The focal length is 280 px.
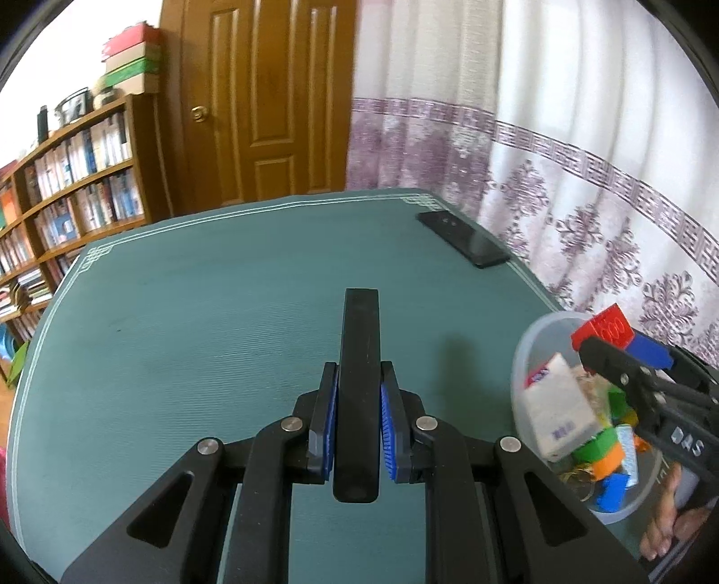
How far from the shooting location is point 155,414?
175mm

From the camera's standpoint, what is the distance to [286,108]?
94.7 centimetres

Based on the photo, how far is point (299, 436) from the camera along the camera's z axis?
0.07 meters

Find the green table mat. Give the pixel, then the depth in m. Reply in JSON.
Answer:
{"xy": [202, 315], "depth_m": 0.264}

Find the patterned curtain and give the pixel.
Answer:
[584,180]

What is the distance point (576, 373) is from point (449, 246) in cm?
27.3

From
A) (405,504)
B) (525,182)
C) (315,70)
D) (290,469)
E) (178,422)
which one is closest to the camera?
(290,469)

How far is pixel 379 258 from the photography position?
1.182ft

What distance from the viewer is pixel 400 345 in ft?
0.83

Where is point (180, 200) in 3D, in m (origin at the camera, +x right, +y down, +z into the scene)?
(-0.808, -0.462, 1.037)

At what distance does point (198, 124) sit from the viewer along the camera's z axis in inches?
33.61

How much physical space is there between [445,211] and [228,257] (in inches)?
15.04

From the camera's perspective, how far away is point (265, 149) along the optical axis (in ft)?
3.40

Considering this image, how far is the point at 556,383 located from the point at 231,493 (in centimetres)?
21.5

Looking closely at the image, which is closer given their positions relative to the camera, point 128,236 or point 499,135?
point 128,236

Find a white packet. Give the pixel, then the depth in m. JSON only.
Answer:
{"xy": [557, 413], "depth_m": 0.145}

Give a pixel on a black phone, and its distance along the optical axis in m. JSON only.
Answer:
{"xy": [463, 238], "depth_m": 0.405}

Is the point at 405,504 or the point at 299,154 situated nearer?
the point at 405,504

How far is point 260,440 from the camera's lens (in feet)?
0.23

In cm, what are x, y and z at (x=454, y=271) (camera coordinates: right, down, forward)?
(13.1, -3.8, 34.7)

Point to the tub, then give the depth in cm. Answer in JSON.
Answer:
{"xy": [530, 342], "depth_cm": 21.1}

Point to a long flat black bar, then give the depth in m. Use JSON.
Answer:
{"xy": [360, 360], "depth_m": 0.111}

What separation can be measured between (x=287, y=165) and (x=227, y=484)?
1.27m
